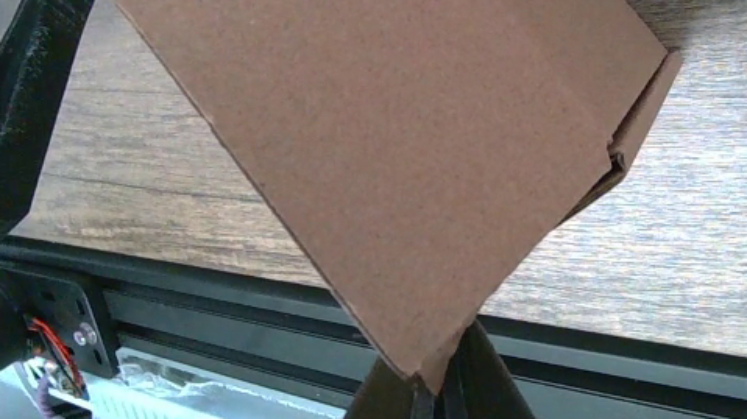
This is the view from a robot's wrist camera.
how much distance between gripper fingers and the box seen at (410,59)
(Unit: inches) -> about 2 inches
